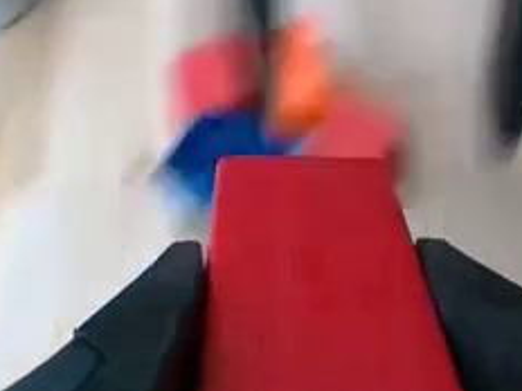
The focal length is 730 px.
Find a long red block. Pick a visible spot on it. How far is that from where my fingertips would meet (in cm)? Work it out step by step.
Where the fingertips would meet: at (304, 279), depth: about 11.0 cm
Long red block: at (322, 349), depth: about 7.9 cm
Forward = object depth - fingertip depth = 7.9 - 11.0 = -3.1 cm
Right of the fingertips: about -0.1 cm
Down from the fingertips: about 0.2 cm
Distance = sqrt(forward^2 + right^2 + down^2) = sqrt((-3.1)^2 + (-0.1)^2 + 0.2^2) = 3.1 cm
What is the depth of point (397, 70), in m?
0.306
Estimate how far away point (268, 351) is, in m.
0.079
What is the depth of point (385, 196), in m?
0.109
